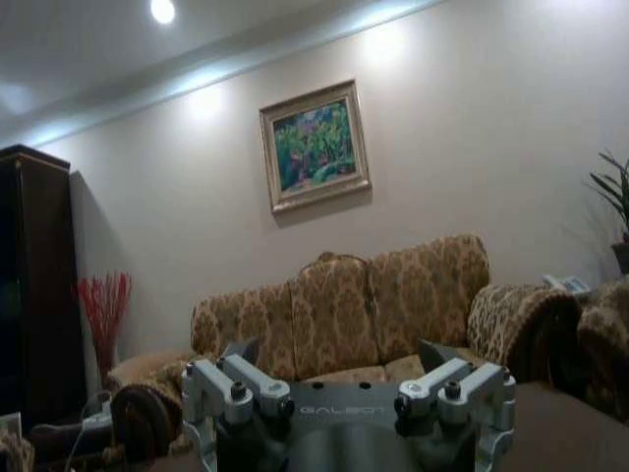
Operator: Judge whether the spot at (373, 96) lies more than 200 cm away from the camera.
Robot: Yes
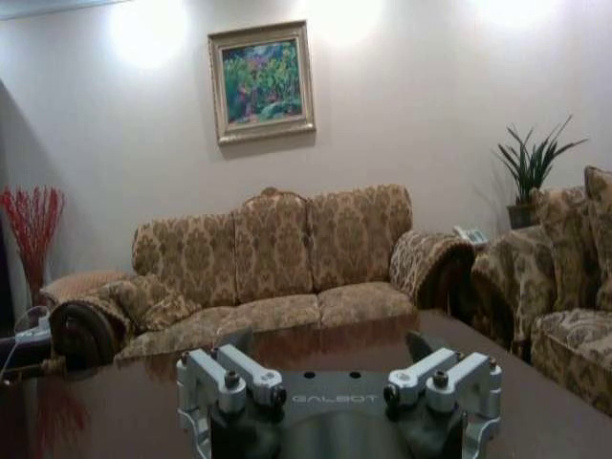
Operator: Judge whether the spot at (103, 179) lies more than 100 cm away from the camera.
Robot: Yes
